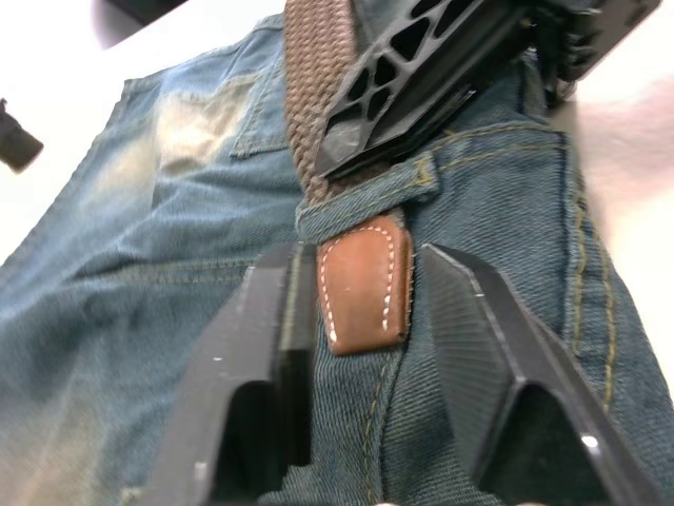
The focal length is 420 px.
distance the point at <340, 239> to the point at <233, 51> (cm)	30
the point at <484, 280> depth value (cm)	8
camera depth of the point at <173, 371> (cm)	16
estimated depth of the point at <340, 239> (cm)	12
